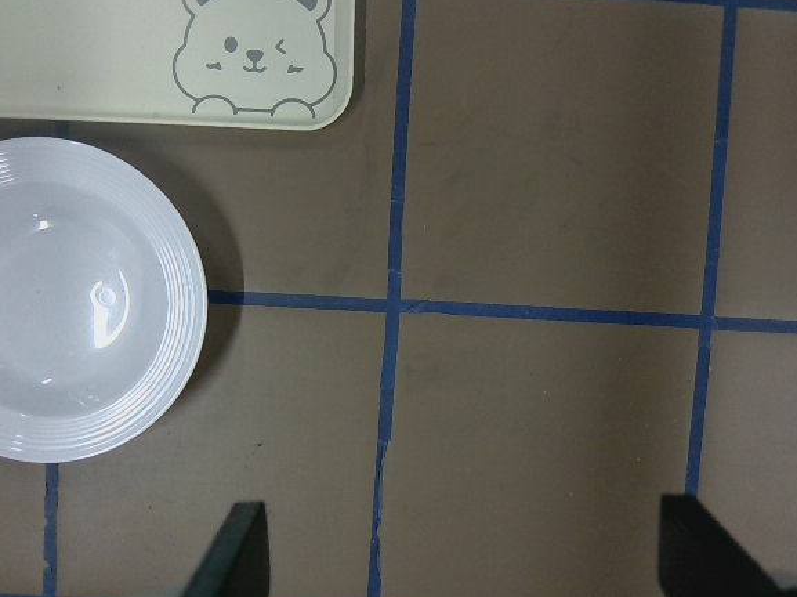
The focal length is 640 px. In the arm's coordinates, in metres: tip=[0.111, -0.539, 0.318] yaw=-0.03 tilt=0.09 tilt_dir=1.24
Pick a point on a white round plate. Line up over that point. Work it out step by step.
White round plate: at (87, 283)
Where the gripper would land: (418, 356)
Offset right in the picture: about -0.240 m
Offset up in the picture: about 0.059 m
Picture right, in the arm's axes = (cos(yaw), sin(yaw)) = (cos(-0.03), sin(-0.03)) = (1.000, -0.030)
Picture up, in the arm's axes = (-sin(yaw), cos(yaw)) = (0.030, 1.000)
Move = offset right * picture right + offset up * picture up = -0.240 * (1.000, -0.030) + 0.059 * (0.030, 1.000) = (-0.238, 0.066) m
Goal = tip + move = (0.111, -0.539) + (-0.238, 0.066) = (-0.127, -0.473) m
Length of the move = sqrt((-0.238)^2 + 0.066^2) = 0.247 m
Lined up before the move (within 0.02 m)? 0.247 >= 0.02, so no
